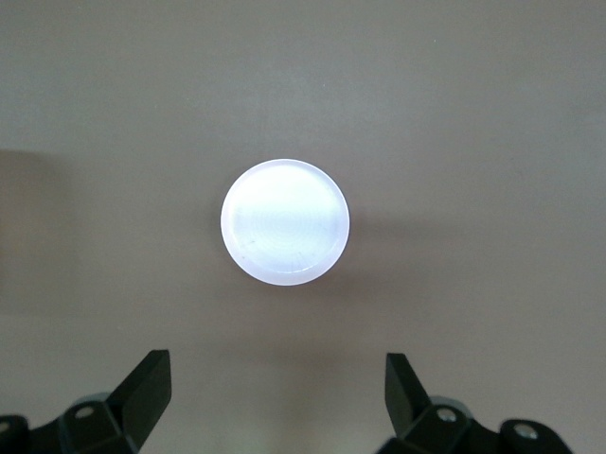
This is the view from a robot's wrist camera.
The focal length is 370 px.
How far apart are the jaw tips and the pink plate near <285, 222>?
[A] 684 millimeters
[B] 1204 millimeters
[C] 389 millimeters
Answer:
[C] 389 millimeters
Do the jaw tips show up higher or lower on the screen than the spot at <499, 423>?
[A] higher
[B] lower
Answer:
[A] higher
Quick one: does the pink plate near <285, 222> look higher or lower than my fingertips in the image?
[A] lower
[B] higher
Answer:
[B] higher
